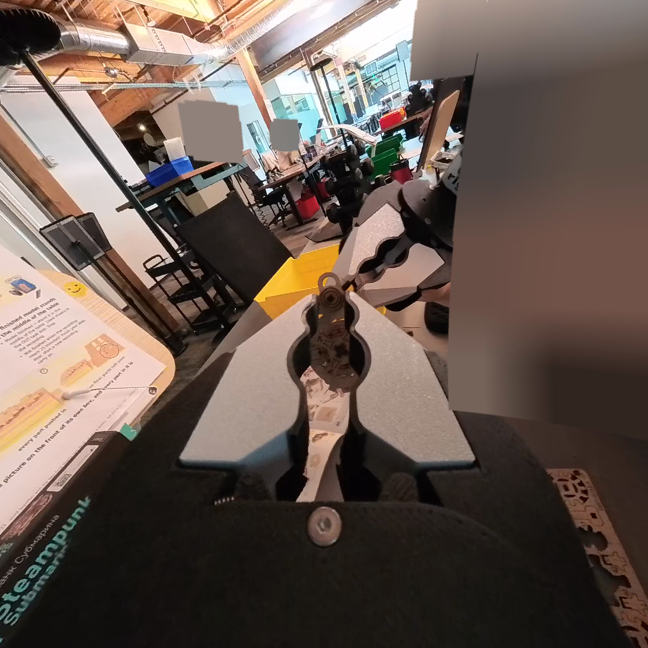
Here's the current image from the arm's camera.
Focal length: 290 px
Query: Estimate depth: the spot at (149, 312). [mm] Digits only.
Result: 2768
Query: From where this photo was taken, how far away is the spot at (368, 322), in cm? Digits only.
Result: 10.9
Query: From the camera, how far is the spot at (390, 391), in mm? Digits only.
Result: 80
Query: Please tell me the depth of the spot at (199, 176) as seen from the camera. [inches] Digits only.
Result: 91.8
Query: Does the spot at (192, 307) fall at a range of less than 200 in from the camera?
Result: Yes.
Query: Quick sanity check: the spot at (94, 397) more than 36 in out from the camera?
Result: No.
